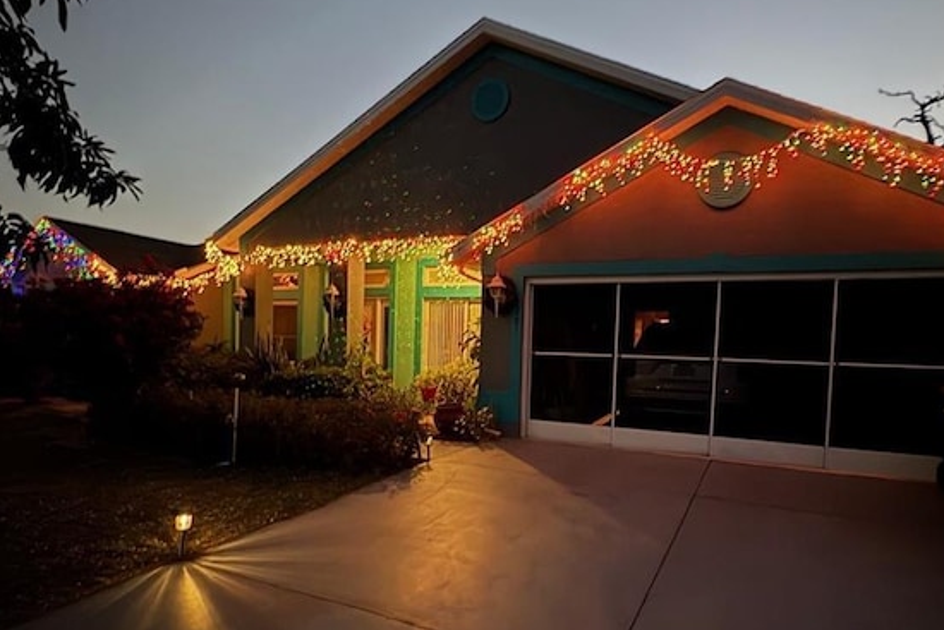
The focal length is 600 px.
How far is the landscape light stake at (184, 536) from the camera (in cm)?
453.7
